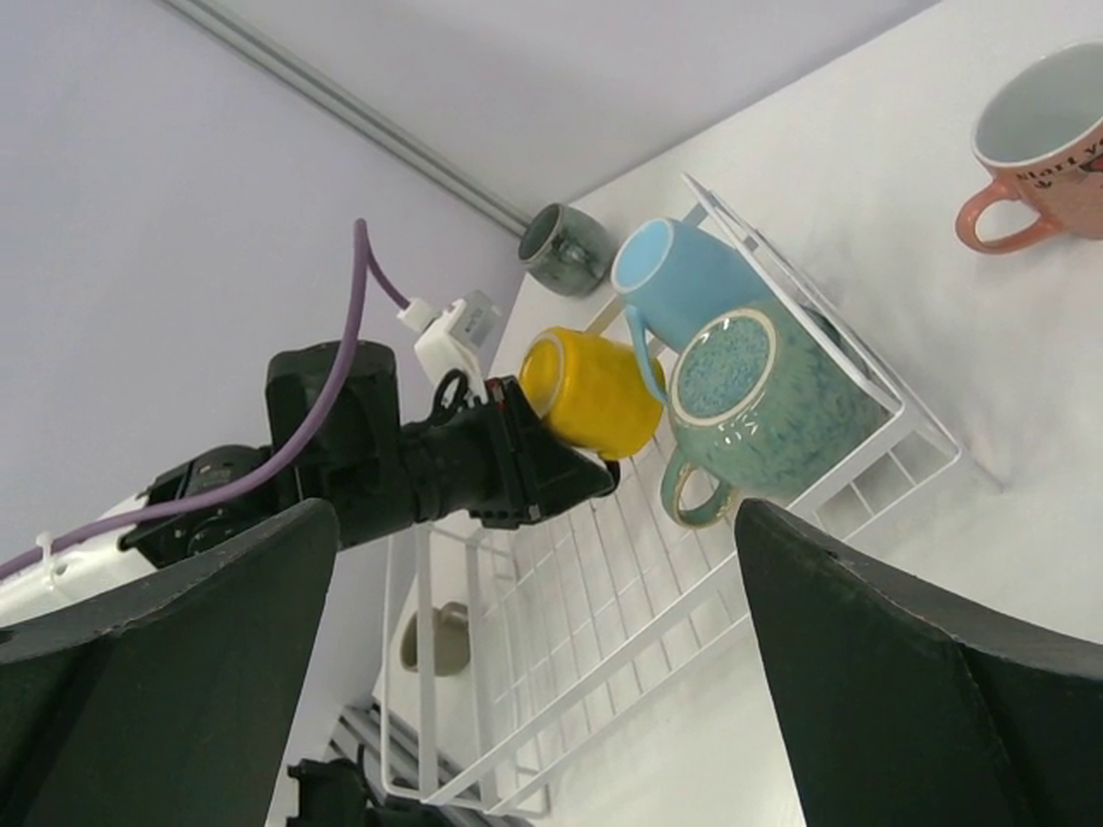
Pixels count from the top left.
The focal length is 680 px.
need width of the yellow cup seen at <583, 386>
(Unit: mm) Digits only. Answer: 78
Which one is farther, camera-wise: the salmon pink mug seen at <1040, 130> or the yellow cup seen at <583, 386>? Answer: yellow cup
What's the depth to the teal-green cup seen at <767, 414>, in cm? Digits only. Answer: 33.4
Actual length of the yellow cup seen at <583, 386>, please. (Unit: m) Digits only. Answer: 0.109
